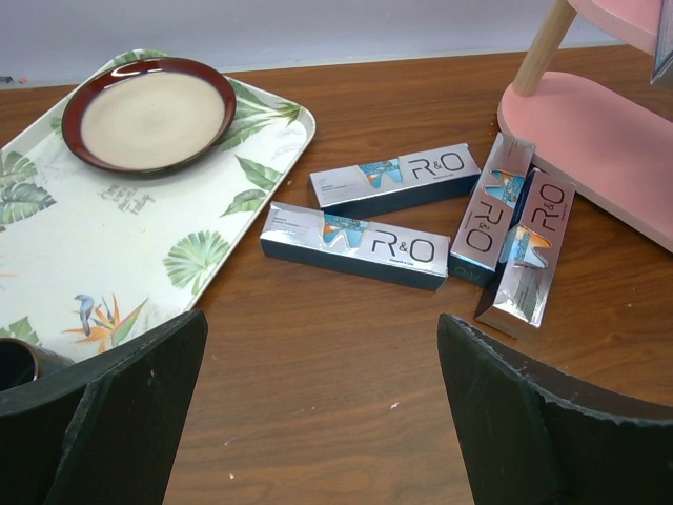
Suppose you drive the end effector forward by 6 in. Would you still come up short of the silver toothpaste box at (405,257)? Yes.
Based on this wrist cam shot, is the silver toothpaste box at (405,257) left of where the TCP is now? No.
